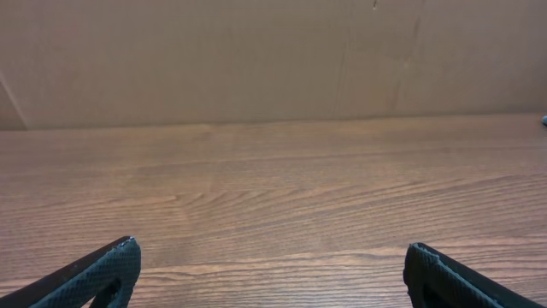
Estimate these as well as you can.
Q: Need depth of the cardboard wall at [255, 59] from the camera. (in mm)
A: About 548mm from the camera.
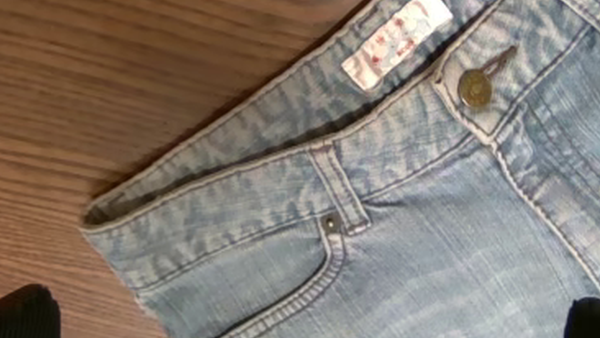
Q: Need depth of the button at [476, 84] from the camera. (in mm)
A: About 246mm from the camera.
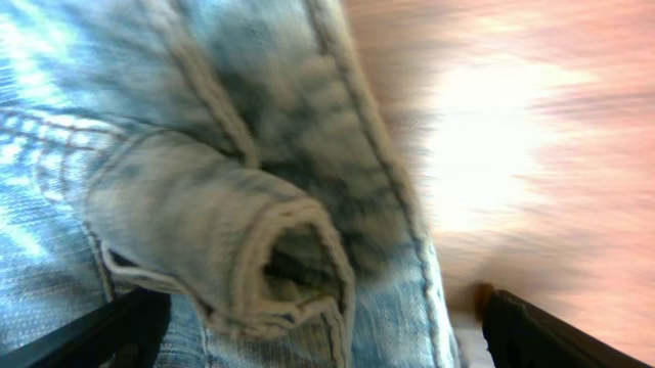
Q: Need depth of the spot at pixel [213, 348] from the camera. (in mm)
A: About 106mm from the camera.
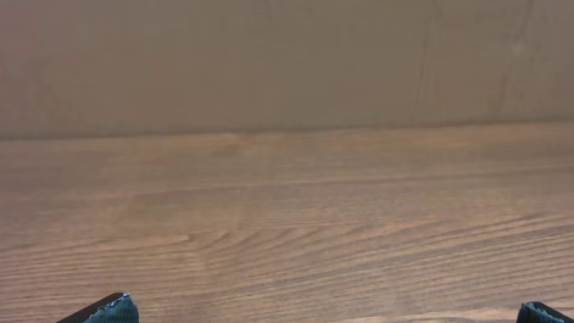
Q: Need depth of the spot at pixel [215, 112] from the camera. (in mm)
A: About 611mm from the camera.
